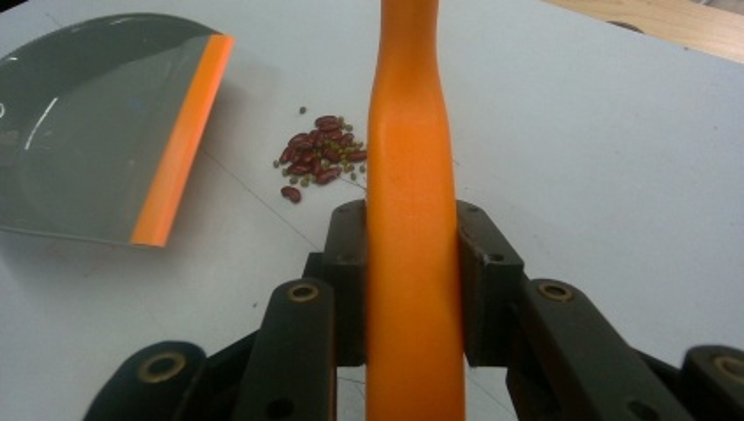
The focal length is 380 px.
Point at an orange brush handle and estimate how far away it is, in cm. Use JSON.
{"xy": [414, 327], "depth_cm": 8.2}
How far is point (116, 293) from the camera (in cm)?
22.6
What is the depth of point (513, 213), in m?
0.229
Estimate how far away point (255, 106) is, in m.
0.301
